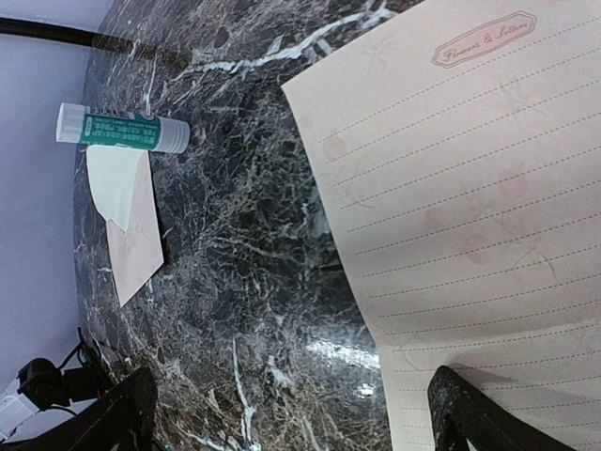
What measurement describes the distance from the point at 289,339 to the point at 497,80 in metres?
0.135

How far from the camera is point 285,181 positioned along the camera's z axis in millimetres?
144

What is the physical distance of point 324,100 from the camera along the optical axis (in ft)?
0.419

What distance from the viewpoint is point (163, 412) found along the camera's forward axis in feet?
0.870

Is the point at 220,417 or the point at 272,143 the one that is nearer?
the point at 272,143

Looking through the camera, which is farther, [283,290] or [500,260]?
[283,290]

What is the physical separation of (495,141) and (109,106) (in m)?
0.457

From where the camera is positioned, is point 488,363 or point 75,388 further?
point 75,388

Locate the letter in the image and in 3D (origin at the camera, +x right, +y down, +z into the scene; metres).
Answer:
[451, 207], at (0.050, -0.006, 0.093)

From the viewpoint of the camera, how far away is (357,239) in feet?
0.389

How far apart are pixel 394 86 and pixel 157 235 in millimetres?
204

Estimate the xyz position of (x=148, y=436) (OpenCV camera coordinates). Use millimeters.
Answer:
(-47, 69, 83)

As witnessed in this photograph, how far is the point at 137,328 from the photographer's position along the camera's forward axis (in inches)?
11.54

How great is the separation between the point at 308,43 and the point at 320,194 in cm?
7.2

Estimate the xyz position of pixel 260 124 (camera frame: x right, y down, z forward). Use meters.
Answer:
(-0.016, -0.051, 0.156)

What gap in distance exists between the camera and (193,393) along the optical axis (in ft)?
0.704

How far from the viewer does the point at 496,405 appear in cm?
6.4

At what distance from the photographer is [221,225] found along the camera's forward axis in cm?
18.0
